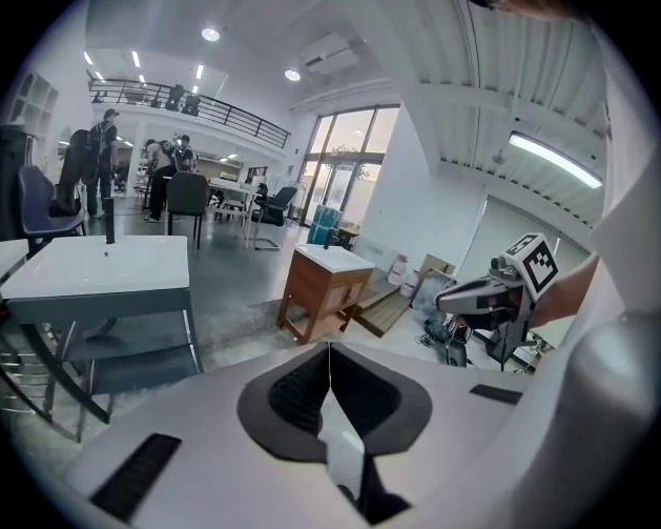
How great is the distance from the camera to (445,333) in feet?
5.592

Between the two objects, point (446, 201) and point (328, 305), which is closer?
point (328, 305)

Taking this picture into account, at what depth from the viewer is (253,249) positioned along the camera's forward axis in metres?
2.022

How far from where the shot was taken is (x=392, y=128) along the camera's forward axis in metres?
3.464

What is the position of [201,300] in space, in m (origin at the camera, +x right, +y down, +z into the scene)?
(-0.870, 0.239, 0.878)

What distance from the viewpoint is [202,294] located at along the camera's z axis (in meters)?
0.920

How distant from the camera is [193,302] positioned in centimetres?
82.9

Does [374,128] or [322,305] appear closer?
[322,305]

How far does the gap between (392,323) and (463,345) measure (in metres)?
0.968

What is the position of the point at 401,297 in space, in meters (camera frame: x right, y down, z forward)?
(1.329, 0.605, 2.772)

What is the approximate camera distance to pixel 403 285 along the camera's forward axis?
9.687 feet

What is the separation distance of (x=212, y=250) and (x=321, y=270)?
1443 millimetres

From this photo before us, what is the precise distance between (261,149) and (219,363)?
688.7cm

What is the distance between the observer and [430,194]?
112.85 inches

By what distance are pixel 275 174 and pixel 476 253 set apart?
7124mm

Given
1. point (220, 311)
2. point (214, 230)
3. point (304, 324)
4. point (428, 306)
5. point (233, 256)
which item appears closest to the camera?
point (220, 311)

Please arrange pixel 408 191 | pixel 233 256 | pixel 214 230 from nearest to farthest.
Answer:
pixel 233 256, pixel 214 230, pixel 408 191

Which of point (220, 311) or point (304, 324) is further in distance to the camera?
point (304, 324)

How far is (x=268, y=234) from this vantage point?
304.8cm

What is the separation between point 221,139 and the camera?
3.918 meters

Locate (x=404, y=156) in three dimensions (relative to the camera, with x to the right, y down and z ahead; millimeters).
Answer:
(1731, -2554, 3128)

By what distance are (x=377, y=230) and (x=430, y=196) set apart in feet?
4.562

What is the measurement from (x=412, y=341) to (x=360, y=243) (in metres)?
2.587
